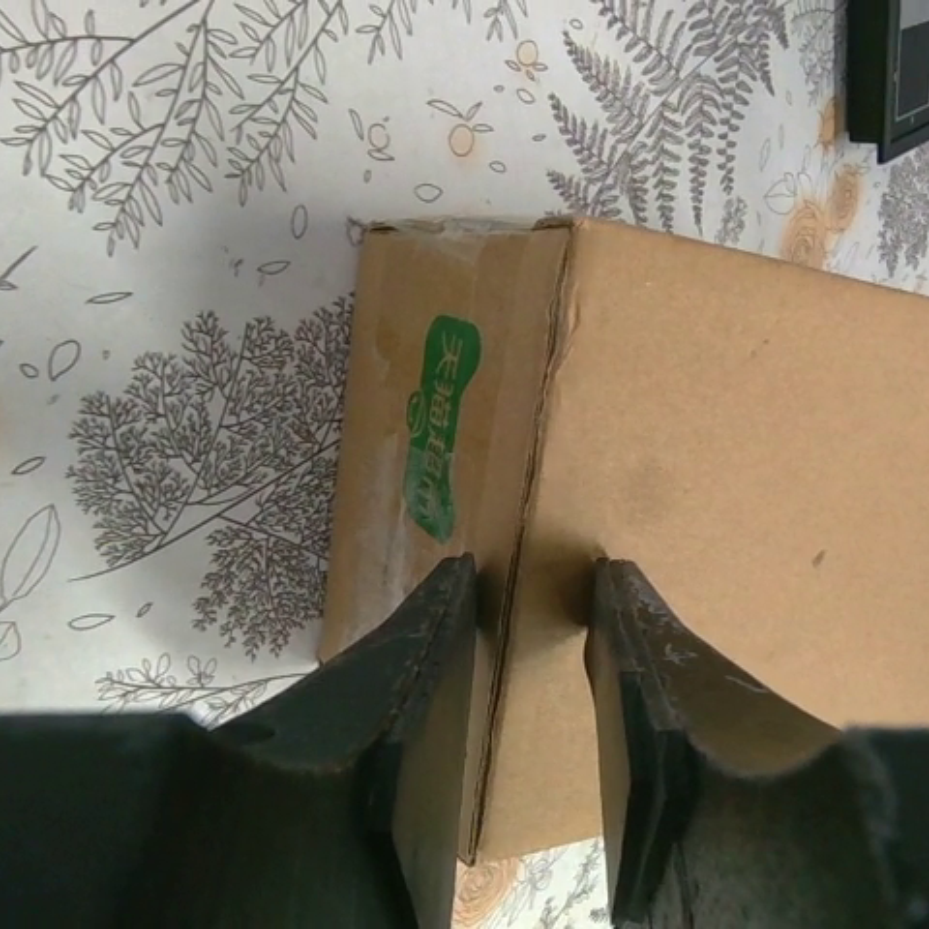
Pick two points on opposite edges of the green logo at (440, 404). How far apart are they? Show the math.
Physical size ≈ 4.4 cm
Endpoints: (421, 527), (455, 317)
Size in the image = √((455 - 421)² + (527 - 317)²) = 213 px
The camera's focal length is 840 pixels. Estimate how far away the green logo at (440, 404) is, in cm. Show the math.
Distance from the camera = focal length · physical size / size in the image = 840 · 4.4 / 213 = 17.4 cm
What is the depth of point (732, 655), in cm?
17.5
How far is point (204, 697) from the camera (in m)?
0.203
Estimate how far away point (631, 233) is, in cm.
13.6
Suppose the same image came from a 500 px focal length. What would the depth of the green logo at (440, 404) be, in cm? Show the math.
Distance from the camera = focal length · physical size / size in the image = 500 · 4.4 / 213 = 10.3 cm
